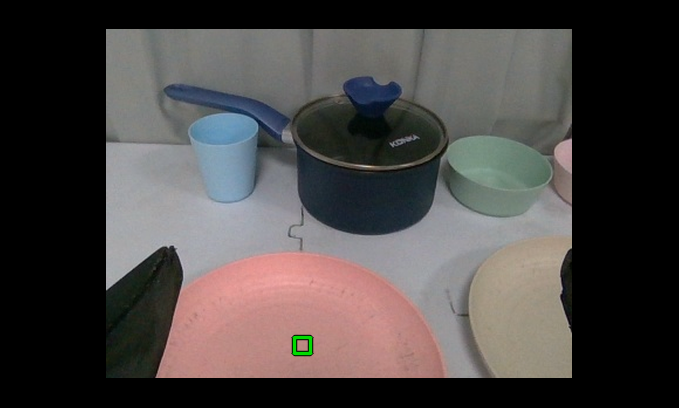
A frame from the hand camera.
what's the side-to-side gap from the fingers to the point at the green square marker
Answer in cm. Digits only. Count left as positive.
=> 2.2
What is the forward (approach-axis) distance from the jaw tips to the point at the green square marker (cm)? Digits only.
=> 17.4
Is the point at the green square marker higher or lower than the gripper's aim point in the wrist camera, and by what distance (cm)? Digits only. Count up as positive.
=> -25.8
